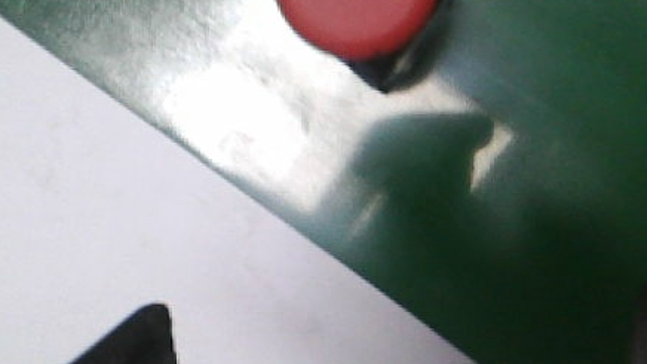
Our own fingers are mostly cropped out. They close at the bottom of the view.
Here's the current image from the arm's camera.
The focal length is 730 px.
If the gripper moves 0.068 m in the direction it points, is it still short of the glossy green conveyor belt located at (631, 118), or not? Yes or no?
yes
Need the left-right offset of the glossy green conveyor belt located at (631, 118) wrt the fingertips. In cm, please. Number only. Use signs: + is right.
6.9
